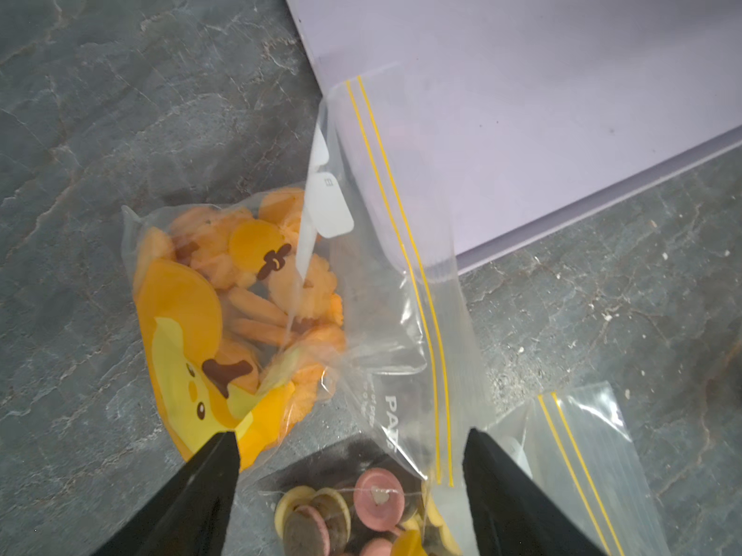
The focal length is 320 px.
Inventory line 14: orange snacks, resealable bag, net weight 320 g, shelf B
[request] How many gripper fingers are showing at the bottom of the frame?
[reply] Two gripper fingers are showing.
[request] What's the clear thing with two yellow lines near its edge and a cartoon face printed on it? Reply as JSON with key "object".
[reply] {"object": "zip-top plastic bag"}
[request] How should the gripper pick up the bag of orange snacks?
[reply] Pinch the loose, empty plastic near the top and lift gently so the snacks don't get crushed.
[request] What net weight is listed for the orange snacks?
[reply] 320 g
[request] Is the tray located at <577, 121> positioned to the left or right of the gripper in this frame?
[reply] right
